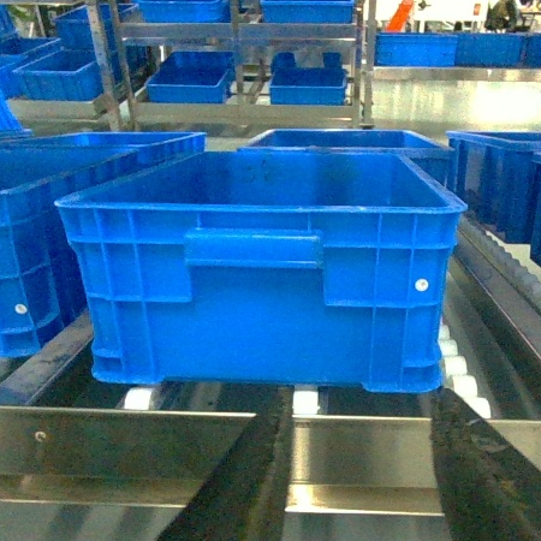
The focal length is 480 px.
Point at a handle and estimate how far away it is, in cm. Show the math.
Position in the image: (210, 248)
Edge pixels: (185, 247), (322, 249)
Apparent size = sqrt((322 - 185)^2 + (249 - 247)^2) = 137 px
Real size: about 10.2 cm
Distance = focal length * real size / apparent size = 480 * 10.2 / 137 = 35.7 cm
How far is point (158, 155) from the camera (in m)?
0.859
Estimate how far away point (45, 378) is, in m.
0.410
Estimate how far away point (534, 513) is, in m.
0.066
